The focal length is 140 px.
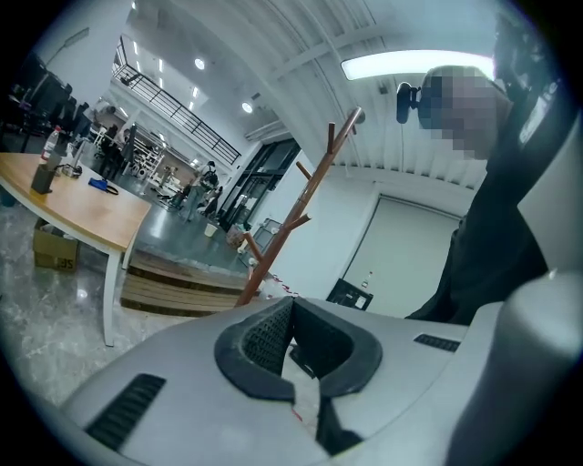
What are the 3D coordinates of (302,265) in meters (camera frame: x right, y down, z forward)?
(0.195, 0.583, 2.336)

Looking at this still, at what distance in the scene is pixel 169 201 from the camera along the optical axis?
3420 millimetres

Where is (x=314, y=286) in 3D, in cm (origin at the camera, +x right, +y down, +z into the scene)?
(37.0, 87.6, 210.1)

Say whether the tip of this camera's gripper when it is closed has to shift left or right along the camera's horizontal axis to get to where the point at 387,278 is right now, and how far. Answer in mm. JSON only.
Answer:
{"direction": "right", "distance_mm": 1397}

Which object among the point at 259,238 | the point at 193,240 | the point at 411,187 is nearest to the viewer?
the point at 411,187

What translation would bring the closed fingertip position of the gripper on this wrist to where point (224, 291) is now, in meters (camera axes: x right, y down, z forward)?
(-0.896, 0.744, 1.526)

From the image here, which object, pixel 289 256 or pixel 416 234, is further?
pixel 289 256

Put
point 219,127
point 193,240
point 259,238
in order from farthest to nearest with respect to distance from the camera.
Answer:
point 219,127, point 259,238, point 193,240

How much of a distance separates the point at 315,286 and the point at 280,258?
87.3cm

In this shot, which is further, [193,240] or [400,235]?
[193,240]

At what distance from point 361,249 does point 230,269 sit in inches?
84.33

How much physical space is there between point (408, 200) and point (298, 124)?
87.03 inches

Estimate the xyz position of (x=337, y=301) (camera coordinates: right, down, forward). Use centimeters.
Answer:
(48.4, 74.1, 132.2)

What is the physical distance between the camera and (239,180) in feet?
19.847

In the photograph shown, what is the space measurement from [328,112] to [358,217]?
1676 mm

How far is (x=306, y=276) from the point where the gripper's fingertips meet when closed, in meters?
2.243

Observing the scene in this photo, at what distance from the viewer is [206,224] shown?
13.269ft

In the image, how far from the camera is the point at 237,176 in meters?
5.981

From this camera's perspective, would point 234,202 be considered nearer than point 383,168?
No

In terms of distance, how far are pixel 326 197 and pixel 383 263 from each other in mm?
1574

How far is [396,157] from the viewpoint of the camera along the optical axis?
1.632 m

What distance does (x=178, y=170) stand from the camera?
5.083 m

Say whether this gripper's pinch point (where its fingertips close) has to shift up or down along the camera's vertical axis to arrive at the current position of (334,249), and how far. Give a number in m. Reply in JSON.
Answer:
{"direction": "down", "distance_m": 0.242}

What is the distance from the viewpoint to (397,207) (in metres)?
1.978

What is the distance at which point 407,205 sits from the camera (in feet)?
6.221

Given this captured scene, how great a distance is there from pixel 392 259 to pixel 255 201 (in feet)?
13.411

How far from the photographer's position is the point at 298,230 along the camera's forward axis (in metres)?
2.651
